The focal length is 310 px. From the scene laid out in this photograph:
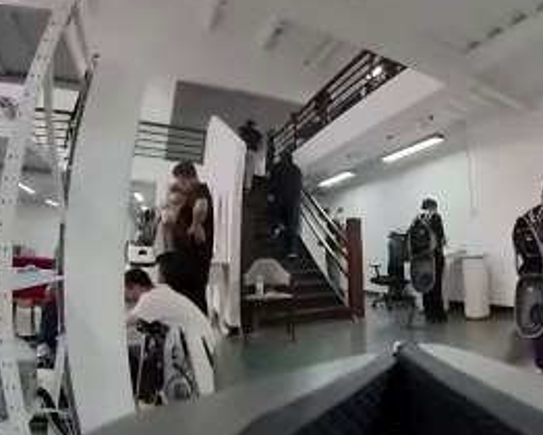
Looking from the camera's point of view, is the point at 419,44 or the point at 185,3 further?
the point at 185,3

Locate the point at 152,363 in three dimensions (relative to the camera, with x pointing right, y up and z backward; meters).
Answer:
(-0.593, -0.681, -1.492)

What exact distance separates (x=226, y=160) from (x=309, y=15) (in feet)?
6.890

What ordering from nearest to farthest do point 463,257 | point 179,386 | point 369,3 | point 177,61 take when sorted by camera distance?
point 179,386 → point 369,3 → point 463,257 → point 177,61

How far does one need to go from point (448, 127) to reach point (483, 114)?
1.799ft

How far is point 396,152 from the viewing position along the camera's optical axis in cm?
374.6

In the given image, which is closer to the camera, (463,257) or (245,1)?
(245,1)

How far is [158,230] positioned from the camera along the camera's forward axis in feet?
10.242

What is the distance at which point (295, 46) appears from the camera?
6454mm

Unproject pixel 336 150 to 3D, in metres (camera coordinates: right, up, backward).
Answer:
(0.860, 0.926, -4.169)

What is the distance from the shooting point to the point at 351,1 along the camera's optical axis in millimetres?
1713

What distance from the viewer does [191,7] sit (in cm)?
565.4

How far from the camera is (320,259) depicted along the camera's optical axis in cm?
445.5

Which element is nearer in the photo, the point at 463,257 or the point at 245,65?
the point at 463,257

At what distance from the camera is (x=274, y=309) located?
129.02 inches

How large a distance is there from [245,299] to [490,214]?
2.726 m

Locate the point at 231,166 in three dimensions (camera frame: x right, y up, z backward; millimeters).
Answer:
(-432, 527, -3386)

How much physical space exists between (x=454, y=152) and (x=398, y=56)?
6.651 feet

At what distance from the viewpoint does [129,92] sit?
1282 mm

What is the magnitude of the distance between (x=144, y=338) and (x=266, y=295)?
54.55 inches

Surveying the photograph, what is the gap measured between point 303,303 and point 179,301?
1.870 metres

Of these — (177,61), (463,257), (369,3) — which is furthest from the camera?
(177,61)

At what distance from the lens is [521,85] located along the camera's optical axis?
89.20 inches
